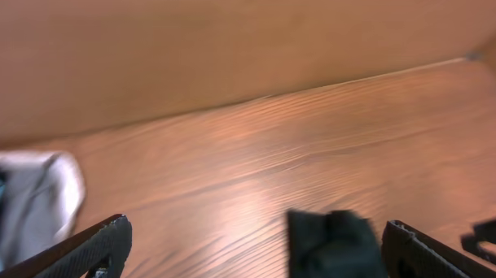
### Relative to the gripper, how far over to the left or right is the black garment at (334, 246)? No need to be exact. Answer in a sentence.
I'd say 5 inches right.

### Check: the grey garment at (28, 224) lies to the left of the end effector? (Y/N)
Y

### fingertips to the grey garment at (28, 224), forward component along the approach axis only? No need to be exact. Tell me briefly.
Roughly 7 inches.

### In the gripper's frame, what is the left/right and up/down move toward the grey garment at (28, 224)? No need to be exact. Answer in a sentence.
It's 12 inches left and 7 inches down in the gripper's frame.

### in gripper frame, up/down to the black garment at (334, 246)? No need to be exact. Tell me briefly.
Target offset 11 inches down.

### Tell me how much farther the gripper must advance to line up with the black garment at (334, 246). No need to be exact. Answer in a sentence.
The black garment at (334, 246) is 10 inches ahead.

